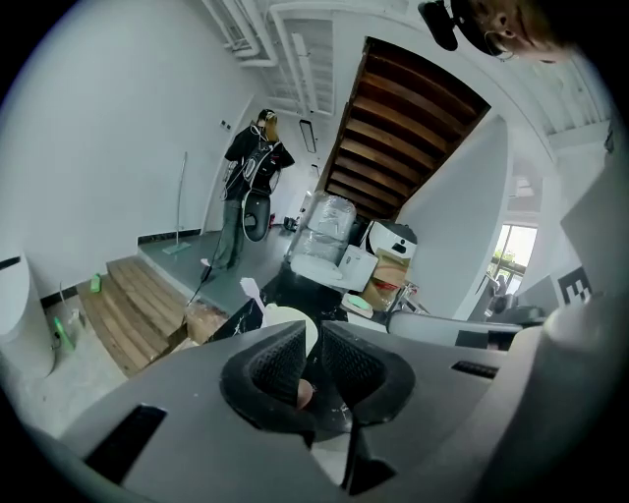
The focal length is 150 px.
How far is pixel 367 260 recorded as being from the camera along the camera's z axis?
122.8 cm

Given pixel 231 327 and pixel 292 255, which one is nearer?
pixel 231 327

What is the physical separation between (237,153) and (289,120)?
8.357 ft

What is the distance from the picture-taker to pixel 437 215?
4.696ft

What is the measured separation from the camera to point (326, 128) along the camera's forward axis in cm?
263.7

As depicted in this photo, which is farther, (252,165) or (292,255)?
(292,255)

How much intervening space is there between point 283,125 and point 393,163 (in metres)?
2.374

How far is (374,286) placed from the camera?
4.107 ft

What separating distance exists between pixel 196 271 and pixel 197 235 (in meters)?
0.992

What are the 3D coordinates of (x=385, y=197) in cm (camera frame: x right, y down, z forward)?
(119.8, -89.8, 231.2)

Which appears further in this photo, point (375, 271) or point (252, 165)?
point (375, 271)

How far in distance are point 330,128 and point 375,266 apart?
9.793 feet

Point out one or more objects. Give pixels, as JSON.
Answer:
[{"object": "person", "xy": [233, 218]}, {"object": "cup", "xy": [286, 319]}]

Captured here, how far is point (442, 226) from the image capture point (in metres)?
1.312

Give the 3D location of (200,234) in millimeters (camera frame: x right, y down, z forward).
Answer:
(-1739, -248, 1916)

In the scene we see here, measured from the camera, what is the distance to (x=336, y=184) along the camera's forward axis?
8.533 ft

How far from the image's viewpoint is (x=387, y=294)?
1218mm

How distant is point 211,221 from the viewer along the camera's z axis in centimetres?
207.3
